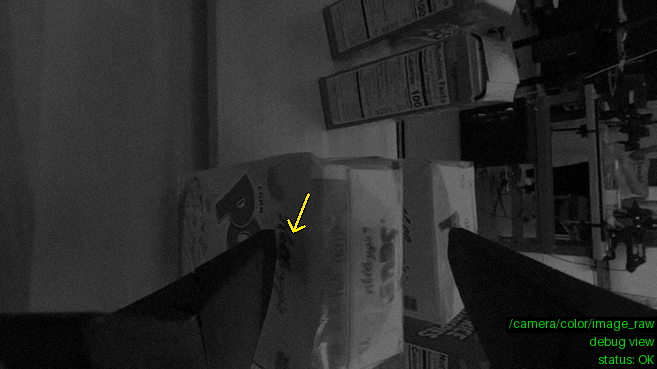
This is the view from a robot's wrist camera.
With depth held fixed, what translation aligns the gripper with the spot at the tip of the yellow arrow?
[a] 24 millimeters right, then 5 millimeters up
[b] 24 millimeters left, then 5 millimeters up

b

